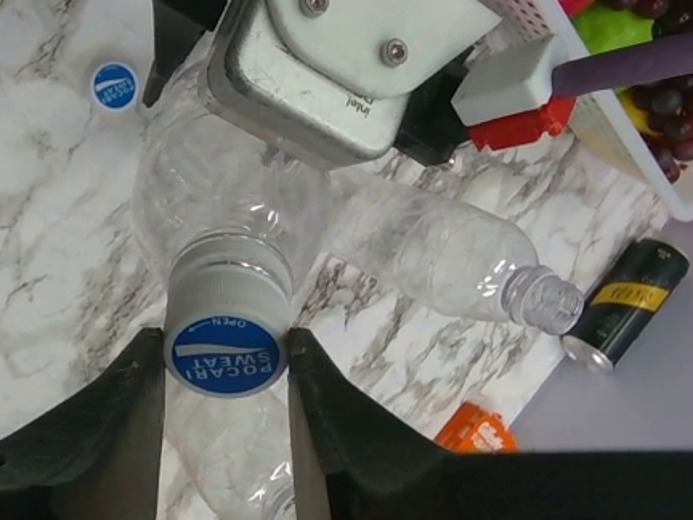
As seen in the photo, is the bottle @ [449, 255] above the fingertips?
Yes.
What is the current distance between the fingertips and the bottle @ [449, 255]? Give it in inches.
Around 8.6 in to the bottle @ [449, 255].
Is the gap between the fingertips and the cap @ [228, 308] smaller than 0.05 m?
Yes.
